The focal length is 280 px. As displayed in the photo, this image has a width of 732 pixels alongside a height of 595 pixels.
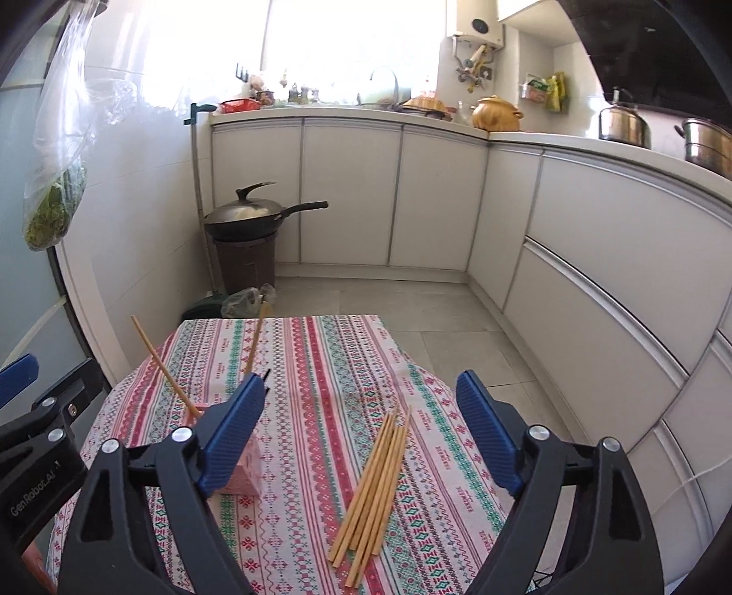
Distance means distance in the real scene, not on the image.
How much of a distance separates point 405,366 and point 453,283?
1.010 meters

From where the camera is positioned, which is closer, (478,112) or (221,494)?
(221,494)

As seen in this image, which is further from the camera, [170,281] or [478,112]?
[478,112]

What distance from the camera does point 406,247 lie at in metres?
1.282

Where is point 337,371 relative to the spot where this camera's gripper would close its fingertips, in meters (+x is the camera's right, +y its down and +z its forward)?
(-0.041, 0.080, 0.338)

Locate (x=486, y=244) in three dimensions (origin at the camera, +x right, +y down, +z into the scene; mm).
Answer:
(558, -261, 1155)

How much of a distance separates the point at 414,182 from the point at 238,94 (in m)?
1.067

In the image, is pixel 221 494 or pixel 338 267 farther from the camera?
pixel 338 267

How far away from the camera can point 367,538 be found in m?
0.232

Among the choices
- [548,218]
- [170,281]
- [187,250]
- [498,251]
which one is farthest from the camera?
[498,251]

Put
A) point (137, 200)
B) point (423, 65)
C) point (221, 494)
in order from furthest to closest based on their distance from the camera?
point (423, 65)
point (137, 200)
point (221, 494)

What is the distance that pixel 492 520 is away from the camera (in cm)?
24.2

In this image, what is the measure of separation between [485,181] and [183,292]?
1349 mm

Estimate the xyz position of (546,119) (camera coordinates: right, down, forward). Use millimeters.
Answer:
(1065, -1050, 1092)

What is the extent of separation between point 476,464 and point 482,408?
0.324 meters

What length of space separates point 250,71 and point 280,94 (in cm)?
26.0

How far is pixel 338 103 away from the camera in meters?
1.386

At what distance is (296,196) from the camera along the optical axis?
1119 millimetres

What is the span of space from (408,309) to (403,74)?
1.387 m

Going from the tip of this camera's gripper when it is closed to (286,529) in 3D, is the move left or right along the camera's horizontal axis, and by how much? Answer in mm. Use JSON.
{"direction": "left", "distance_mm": 87}

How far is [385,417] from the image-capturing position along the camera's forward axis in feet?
1.297

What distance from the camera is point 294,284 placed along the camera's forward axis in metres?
1.266

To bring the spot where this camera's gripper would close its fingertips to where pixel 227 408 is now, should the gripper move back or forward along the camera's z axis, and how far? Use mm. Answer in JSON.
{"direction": "back", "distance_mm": 45}

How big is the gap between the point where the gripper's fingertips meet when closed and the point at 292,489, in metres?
0.264

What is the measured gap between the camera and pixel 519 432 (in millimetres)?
71

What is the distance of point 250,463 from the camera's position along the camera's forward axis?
0.256 m

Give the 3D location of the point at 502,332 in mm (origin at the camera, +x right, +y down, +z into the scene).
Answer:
(589, 123, 1071)
